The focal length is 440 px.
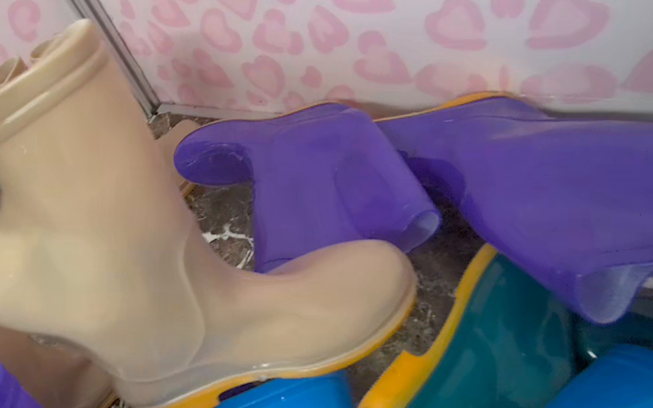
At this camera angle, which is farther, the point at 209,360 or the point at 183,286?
the point at 209,360

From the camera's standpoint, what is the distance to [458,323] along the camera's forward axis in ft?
1.25

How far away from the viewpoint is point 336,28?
1.818 feet

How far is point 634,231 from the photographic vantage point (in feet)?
1.06

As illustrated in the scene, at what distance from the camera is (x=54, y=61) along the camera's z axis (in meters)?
0.17

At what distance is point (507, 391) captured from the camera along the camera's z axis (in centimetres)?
36.1

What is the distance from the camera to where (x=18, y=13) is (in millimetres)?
568

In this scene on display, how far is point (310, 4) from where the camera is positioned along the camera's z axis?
539 mm

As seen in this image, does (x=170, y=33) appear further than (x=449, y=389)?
Yes

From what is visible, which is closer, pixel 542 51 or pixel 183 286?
pixel 183 286

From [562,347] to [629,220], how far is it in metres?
0.10

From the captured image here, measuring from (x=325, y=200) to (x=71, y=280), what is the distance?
278 millimetres

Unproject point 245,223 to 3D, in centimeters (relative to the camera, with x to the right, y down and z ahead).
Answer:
(-10.9, 2.3, 57.8)

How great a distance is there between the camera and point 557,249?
1.064 ft

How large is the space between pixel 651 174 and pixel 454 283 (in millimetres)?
178

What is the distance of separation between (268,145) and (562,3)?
296 millimetres

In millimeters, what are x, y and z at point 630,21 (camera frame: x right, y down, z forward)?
(248, -148, 456)
